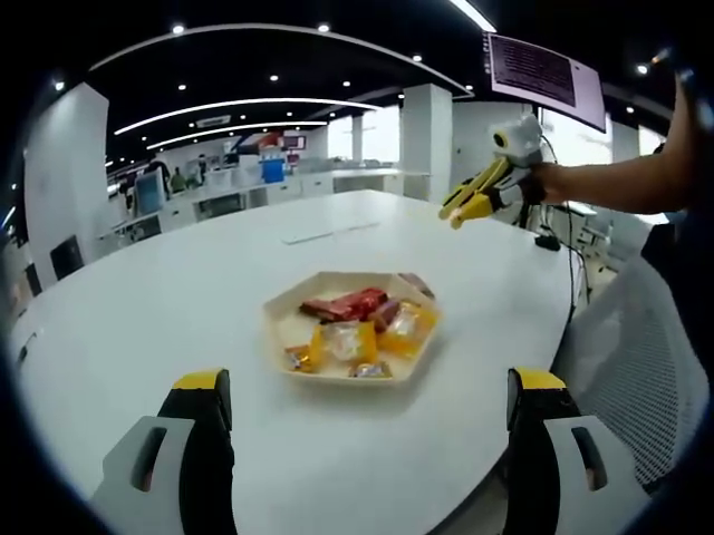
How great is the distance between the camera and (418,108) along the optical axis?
3749 millimetres

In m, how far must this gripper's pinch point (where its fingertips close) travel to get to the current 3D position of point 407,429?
0.105

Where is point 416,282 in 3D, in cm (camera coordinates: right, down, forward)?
(7.9, 1.8, 36.3)

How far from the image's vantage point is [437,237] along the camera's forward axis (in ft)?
2.008

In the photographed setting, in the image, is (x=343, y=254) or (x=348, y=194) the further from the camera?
(x=348, y=194)

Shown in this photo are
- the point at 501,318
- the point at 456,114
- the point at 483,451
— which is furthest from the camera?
the point at 456,114

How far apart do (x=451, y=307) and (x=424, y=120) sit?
4.611 m

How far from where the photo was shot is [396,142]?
5.098 metres

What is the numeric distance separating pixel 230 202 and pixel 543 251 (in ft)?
11.817

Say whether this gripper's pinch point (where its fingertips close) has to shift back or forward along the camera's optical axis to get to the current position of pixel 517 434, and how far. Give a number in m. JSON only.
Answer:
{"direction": "back", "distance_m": 0.067}

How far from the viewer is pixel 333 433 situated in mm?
166

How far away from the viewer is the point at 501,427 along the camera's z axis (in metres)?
0.155

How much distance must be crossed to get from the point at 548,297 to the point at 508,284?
8.8 centimetres

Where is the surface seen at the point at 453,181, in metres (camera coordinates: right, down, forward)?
(2.003, -2.064, 4.867)

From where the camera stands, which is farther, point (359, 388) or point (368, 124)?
point (368, 124)

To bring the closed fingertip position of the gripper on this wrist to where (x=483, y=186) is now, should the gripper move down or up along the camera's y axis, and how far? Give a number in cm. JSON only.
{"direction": "up", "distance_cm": 17.2}

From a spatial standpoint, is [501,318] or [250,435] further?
[501,318]

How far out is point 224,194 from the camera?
192.7cm

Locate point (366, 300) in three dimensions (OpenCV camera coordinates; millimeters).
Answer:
(1, 37, 300)

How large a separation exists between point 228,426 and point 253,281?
14.28 inches

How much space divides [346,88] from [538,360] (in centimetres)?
596.9

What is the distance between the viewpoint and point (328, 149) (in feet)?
20.278

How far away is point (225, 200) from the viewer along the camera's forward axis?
9.395 ft

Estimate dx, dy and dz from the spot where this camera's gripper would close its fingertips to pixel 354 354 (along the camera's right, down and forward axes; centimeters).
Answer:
(-0.9, 3.4, 10.3)

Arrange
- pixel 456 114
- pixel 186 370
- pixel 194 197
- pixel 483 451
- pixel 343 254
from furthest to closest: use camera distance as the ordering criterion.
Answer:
pixel 456 114 > pixel 194 197 > pixel 343 254 > pixel 186 370 > pixel 483 451

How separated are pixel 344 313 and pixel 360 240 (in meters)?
0.339

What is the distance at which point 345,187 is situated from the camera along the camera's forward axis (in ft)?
11.339
